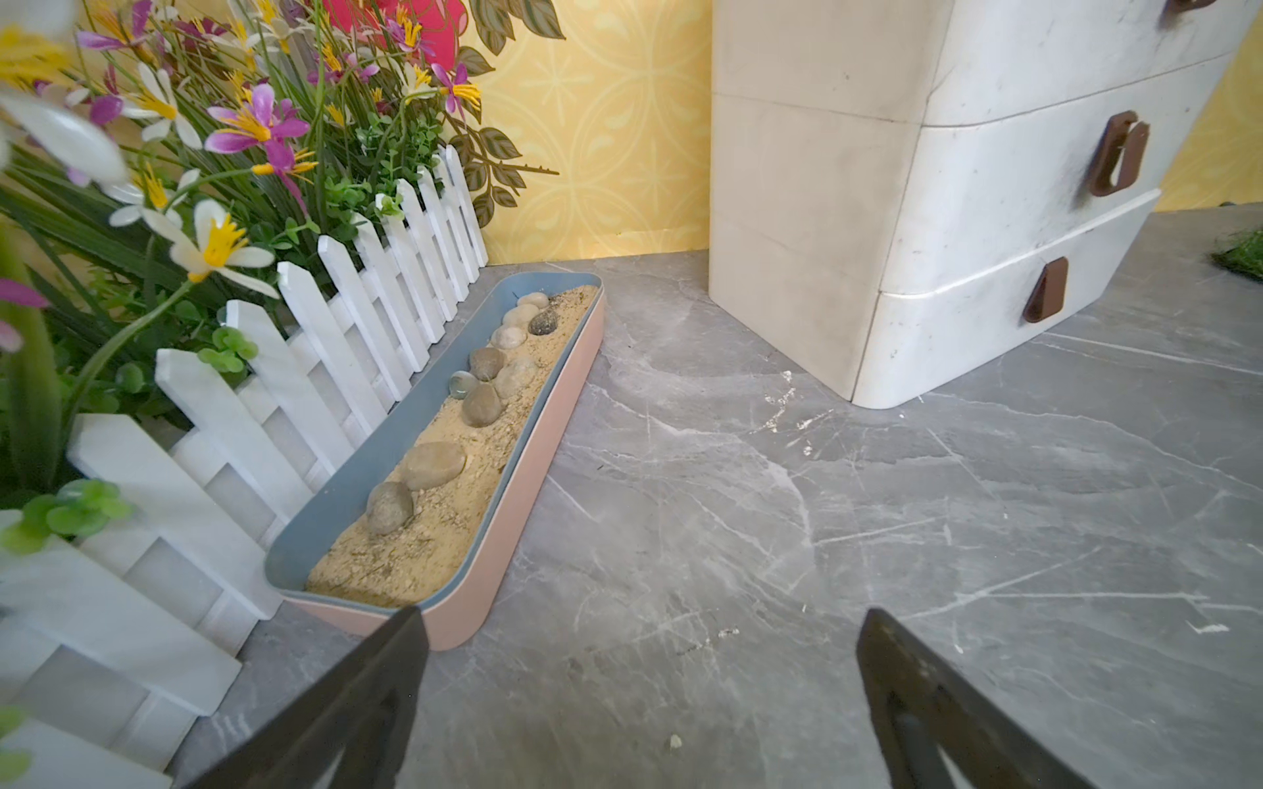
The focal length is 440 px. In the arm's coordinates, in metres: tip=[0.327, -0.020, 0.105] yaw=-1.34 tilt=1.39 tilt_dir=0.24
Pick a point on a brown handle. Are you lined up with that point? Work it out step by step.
Brown handle: pixel (1046, 302)
Spot straight below the gripper: (655, 779)
Offset right in the image ~ 0.264 m
Offset up in the image ~ 0.210 m
Image right, in the arm's axes = (cos(yaw), sin(yaw)) = (cos(-1.34), sin(-1.34)) = (0.229, -0.973)
Image up, in the arm's axes = (-sin(yaw), cos(yaw)) = (0.973, 0.229)
Move = offset right * image right + offset up * image up = 0.264 * (0.229, -0.973) + 0.210 * (0.973, 0.229) = (0.265, -0.209) m
Target = tip + move = (0.327, -0.020) + (0.265, -0.209) = (0.592, -0.229) m
Length of the move = sqrt(0.265**2 + (-0.209)**2) = 0.337 m
Lined up (within 0.02 m)? 0.337 >= 0.02, so no
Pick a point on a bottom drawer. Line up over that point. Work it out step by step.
Bottom drawer: pixel (944, 330)
Spot straight below the gripper: (655, 779)
Offset right in the image ~ 0.182 m
Offset up in the image ~ 0.180 m
Image right, in the arm's axes = (cos(yaw), sin(yaw)) = (cos(-1.34), sin(-1.34)) = (0.229, -0.973)
Image up, in the arm's axes = (-sin(yaw), cos(yaw)) = (0.973, 0.229)
Move = offset right * image right + offset up * image up = 0.182 * (0.229, -0.973) + 0.180 * (0.973, 0.229) = (0.217, -0.136) m
Target = tip + move = (0.327, -0.020) + (0.217, -0.136) = (0.544, -0.156) m
Length of the move = sqrt(0.217**2 + (-0.136)**2) = 0.256 m
Lined up to begin with (within 0.02 m)? 0.256 >= 0.02, so no
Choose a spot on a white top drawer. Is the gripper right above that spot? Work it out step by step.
White top drawer: pixel (1028, 56)
Spot straight below the gripper: (655, 779)
Offset right in the image ~ 0.171 m
Offset up in the image ~ 0.178 m
Image right, in the arm's axes = (cos(yaw), sin(yaw)) = (cos(-1.34), sin(-1.34)) = (0.229, -0.973)
Image up, in the arm's axes = (-sin(yaw), cos(yaw)) = (0.973, 0.229)
Move = offset right * image right + offset up * image up = 0.171 * (0.229, -0.973) + 0.178 * (0.973, 0.229) = (0.212, -0.126) m
Target = tip + move = (0.327, -0.020) + (0.212, -0.126) = (0.539, -0.146) m
Length of the move = sqrt(0.212**2 + (-0.126)**2) = 0.247 m
Lined up (within 0.02 m)? 0.247 >= 0.02, so no
